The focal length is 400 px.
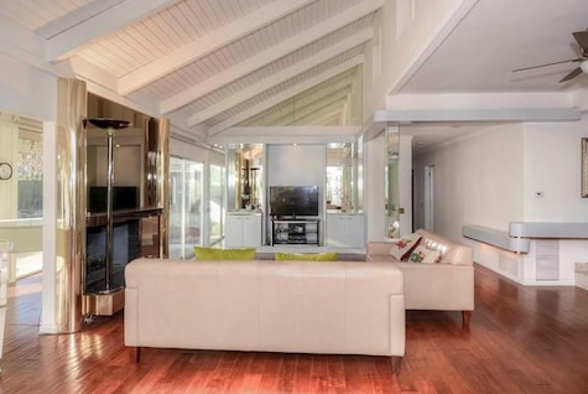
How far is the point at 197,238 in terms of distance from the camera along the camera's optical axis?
345 inches

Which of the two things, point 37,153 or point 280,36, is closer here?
point 280,36

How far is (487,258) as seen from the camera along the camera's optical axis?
702 cm

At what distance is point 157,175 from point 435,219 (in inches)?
275

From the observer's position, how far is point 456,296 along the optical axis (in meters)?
4.05

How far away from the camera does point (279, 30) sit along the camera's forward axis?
5.35 metres

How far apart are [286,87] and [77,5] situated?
5.34 meters

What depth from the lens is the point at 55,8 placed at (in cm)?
311

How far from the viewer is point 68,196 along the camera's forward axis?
3.81 metres

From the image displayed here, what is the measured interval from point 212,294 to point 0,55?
254 centimetres

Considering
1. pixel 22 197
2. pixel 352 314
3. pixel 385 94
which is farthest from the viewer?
pixel 22 197

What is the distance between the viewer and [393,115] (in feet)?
18.4

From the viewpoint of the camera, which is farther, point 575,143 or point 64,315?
point 575,143

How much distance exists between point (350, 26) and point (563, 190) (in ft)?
13.3

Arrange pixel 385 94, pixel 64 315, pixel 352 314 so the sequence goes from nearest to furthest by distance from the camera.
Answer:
pixel 352 314 < pixel 64 315 < pixel 385 94

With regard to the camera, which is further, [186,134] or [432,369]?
[186,134]

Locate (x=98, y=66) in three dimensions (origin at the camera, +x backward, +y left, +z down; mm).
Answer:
(-4370, 2201, -1471)

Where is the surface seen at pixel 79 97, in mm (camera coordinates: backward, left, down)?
(-3883, 2132, -995)

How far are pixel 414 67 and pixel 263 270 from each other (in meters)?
2.74

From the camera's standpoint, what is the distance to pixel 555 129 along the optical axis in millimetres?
5820

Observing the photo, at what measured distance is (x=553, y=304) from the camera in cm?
494

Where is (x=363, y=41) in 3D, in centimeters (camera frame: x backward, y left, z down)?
(-708, -124, -280)

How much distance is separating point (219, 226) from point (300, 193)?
226cm
